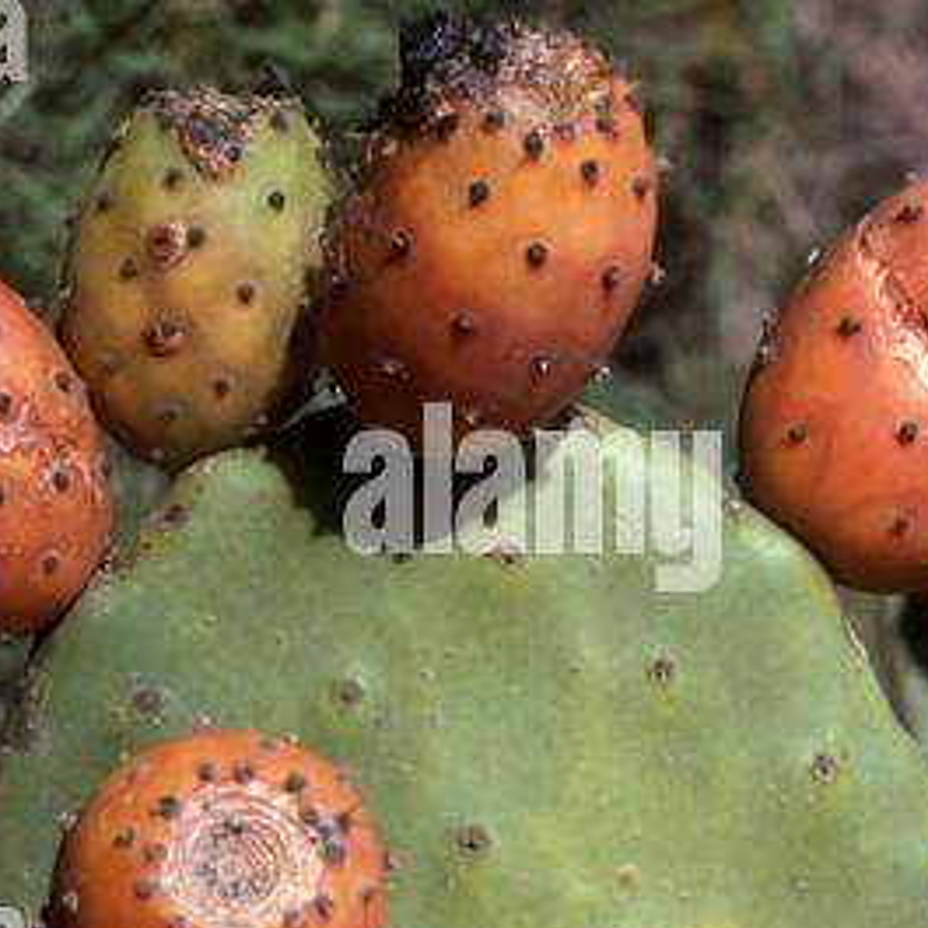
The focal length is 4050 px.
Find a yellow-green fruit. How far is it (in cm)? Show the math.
Location: (197, 271)
Edge pixels: (162, 464), (229, 96)
Apparent size = √((229 − 162)² + (464 − 96)²) = 374 px
Physical size ≈ 6.1 cm
Depth = focal length × physical size ÷ apparent size = 4050 × 6.1 ÷ 374 = 66.1 cm
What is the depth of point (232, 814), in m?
0.590
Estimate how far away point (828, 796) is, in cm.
66.3
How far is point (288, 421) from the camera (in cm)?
67.9
